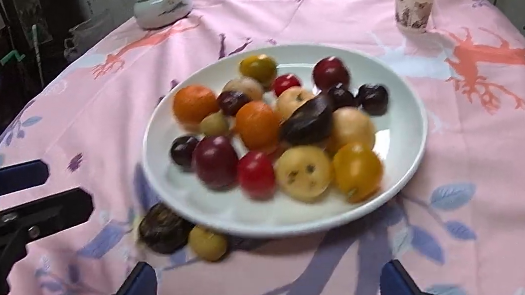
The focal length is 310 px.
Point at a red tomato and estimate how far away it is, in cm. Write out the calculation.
Pixel: (256, 170)
Endpoints: (257, 151), (257, 199)
Size in the image = 199 − 151 = 48 px
Real size ≈ 3.5 cm
Depth = focal length × real size ÷ size in the image = 310 × 3.5 ÷ 48 = 22.6 cm
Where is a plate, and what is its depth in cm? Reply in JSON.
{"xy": [228, 213], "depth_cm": 23.1}
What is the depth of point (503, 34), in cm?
36.0
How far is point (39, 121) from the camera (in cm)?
40.1
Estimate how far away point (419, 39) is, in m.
0.381
